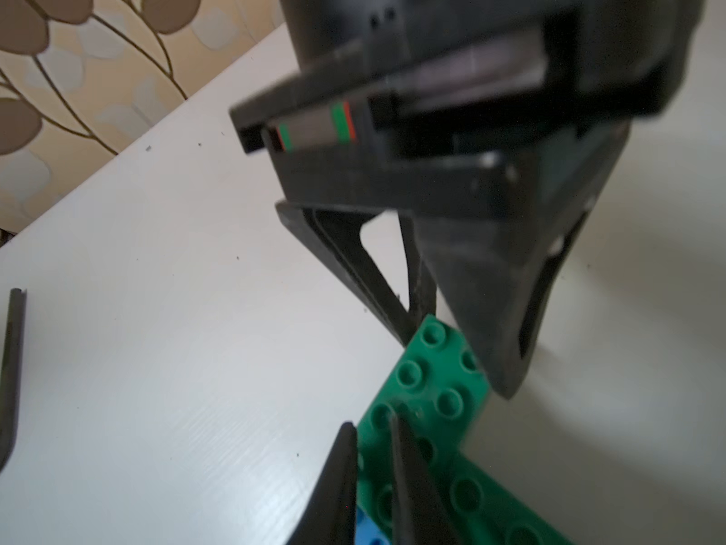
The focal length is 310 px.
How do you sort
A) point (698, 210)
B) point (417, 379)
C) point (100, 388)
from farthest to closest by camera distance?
point (100, 388), point (698, 210), point (417, 379)

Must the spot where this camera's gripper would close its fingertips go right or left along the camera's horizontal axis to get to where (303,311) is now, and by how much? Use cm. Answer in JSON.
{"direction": "left", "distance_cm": 3.8}

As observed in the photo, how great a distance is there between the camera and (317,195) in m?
0.079

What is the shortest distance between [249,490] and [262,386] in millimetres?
45

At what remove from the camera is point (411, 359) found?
0.355ft

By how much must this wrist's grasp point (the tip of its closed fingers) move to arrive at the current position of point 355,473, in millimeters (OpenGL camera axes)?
(-3, 1, 16)

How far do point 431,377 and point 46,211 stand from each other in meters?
0.634

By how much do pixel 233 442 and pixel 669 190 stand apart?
25.2 centimetres

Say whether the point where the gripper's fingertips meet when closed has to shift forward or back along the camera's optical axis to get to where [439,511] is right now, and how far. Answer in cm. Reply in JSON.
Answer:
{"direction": "back", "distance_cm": 3.2}

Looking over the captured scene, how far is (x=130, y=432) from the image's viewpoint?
0.614 feet

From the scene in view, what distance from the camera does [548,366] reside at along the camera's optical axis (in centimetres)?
13.1

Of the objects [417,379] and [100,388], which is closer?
[417,379]

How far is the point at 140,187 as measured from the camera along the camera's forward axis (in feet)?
1.208

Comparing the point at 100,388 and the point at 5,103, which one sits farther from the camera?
the point at 5,103

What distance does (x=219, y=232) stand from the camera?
26.3cm

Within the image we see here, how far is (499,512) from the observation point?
88 millimetres

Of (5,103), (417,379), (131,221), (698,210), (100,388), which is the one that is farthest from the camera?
(5,103)

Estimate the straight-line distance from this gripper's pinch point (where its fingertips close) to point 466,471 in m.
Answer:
0.031

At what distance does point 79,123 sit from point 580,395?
623 millimetres

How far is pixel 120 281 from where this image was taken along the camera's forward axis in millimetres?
275

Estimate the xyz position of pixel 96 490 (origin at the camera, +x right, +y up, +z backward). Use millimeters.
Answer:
(-152, -115, -175)

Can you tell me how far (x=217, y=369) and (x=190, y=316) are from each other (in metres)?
0.054

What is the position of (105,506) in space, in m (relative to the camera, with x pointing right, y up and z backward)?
(-0.141, -0.119, -0.168)

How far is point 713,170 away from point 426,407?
0.180 m

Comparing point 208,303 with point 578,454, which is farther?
point 208,303

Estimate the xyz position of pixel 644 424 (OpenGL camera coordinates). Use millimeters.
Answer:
(103, -52, -111)

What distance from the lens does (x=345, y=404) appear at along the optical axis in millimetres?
151
